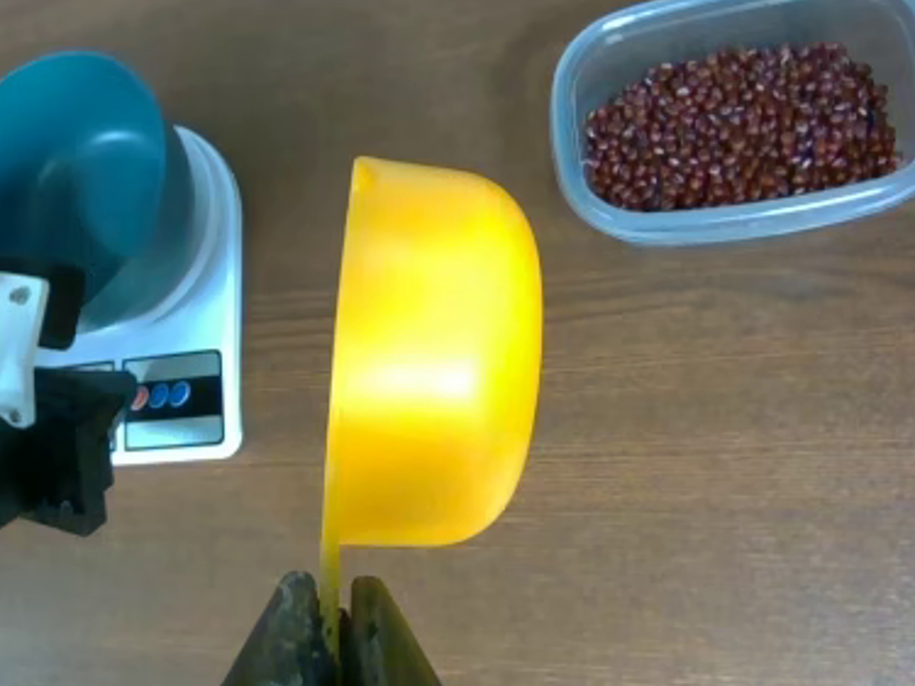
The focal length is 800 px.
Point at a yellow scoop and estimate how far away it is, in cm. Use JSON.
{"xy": [437, 284], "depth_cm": 10.1}
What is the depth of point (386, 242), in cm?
10.3
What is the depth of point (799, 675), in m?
0.348
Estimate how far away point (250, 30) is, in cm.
55.2
